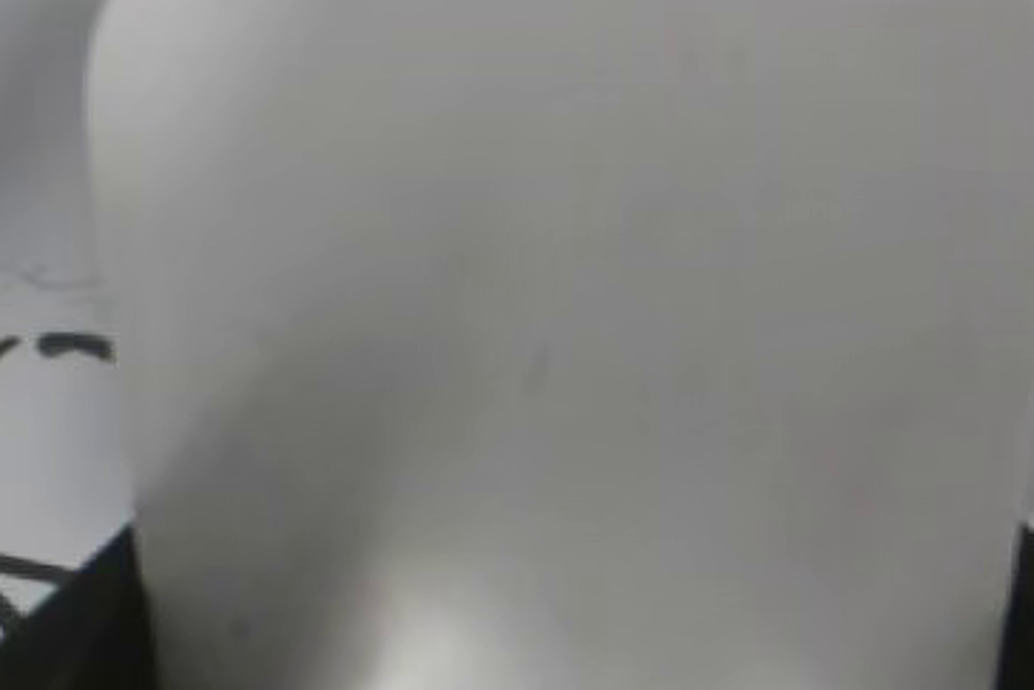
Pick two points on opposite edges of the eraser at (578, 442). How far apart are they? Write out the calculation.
Real size ≈ 6.2 cm
Edges: (132, 442), (1029, 442)
Size in the image = 1029 - 132 = 897 px
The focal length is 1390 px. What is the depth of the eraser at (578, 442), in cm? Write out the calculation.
Depth = focal length * real size / size in the image = 1390 * 6.2 / 897 = 9.6 cm
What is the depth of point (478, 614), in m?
0.098
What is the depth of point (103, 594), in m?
0.098
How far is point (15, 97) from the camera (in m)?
0.118
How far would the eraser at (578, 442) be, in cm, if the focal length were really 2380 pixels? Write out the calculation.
Depth = focal length * real size / size in the image = 2380 * 6.2 / 897 = 16.5 cm
